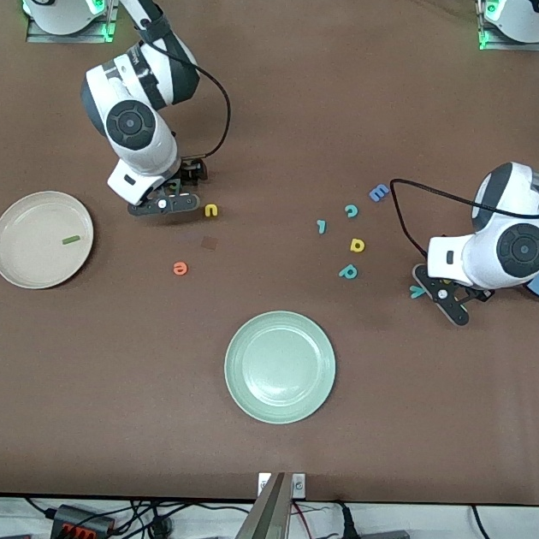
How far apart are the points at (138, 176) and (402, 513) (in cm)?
72.8
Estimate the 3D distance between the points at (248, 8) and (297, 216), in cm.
52.0
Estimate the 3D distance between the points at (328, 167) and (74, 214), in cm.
52.5
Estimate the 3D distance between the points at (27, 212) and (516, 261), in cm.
91.9
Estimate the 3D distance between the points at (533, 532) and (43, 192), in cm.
110.3
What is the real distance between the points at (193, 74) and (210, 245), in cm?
36.7
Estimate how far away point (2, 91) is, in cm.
122.3
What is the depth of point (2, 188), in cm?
115.2
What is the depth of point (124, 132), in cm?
78.7
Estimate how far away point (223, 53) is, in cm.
125.7
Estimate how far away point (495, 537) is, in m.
0.945
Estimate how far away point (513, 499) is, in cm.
95.6
